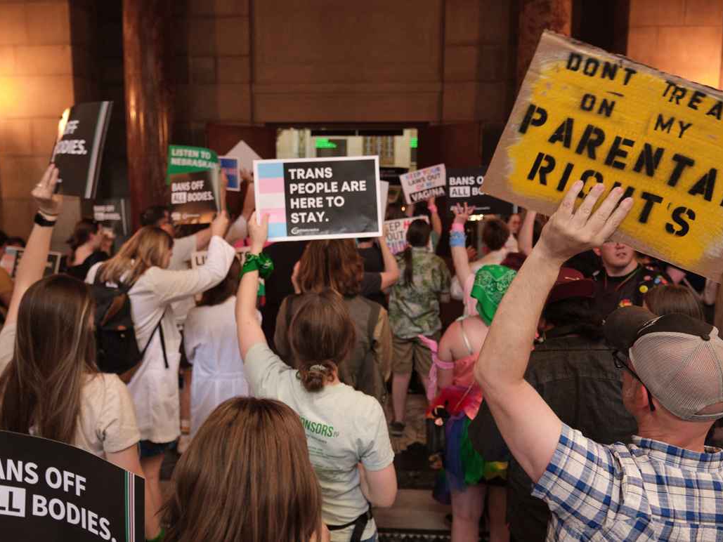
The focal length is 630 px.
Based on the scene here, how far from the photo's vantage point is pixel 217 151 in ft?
27.7

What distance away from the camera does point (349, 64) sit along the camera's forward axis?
8.59 metres

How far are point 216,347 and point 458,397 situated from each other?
5.00 feet

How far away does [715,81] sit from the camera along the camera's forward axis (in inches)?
307

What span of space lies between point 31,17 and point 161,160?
8.74 feet

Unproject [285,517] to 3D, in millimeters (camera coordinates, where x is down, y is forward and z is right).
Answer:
(487, 1253, -150)

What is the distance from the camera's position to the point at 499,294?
2724mm

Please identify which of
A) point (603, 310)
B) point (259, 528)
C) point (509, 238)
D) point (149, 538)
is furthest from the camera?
point (509, 238)

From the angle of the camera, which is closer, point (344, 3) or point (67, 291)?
point (67, 291)

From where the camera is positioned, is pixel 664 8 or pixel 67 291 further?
pixel 664 8

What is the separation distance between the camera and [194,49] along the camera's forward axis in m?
8.69

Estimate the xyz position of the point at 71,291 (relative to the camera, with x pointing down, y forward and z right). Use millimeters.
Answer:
(64, 2028, -931)

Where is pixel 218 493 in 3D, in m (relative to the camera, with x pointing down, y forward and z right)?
(0.44, 1.24, -0.28)

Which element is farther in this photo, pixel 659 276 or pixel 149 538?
pixel 659 276

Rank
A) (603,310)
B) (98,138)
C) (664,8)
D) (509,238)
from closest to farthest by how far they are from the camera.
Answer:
1. (98,138)
2. (603,310)
3. (509,238)
4. (664,8)

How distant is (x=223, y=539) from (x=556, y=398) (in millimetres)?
1317

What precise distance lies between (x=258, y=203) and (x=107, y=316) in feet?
3.07

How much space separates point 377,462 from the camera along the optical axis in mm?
2102

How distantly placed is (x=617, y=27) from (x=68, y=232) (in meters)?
7.67

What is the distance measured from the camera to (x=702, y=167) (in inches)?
55.0

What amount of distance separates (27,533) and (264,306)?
348cm

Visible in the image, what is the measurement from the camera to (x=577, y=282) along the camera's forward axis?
2.22m

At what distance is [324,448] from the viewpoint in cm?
211
